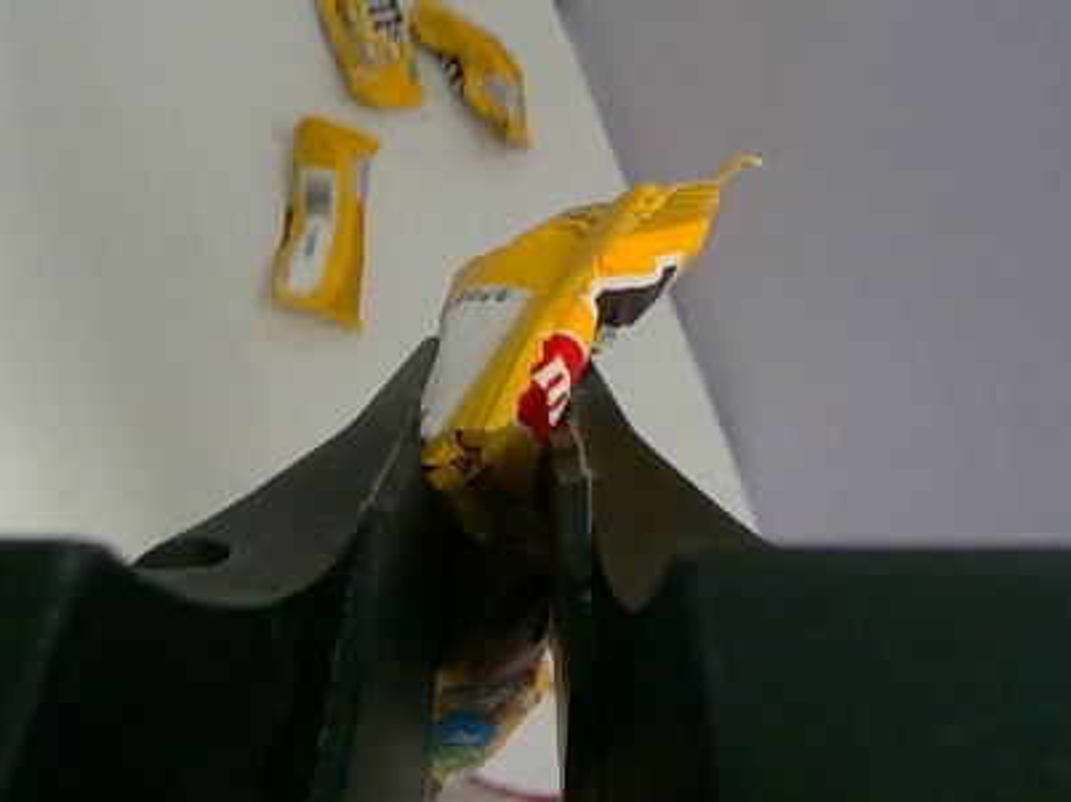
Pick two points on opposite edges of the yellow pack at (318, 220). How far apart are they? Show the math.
True size ≈ 4.8 cm
Endpoints: (285, 217), (364, 225)
Apparent size = √((364 − 285)² + (225 − 217)²) = 79 px
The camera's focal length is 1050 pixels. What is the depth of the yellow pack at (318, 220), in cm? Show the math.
Distance from the camera = focal length × true size ÷ apparent size = 1050 × 4.8 ÷ 79 = 63.8 cm
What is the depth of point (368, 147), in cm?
68.7
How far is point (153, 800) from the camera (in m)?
0.042
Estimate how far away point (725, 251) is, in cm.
79.1
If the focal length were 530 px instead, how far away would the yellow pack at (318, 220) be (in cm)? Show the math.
Distance from the camera = focal length × true size ÷ apparent size = 530 × 4.8 ÷ 79 = 32.2 cm
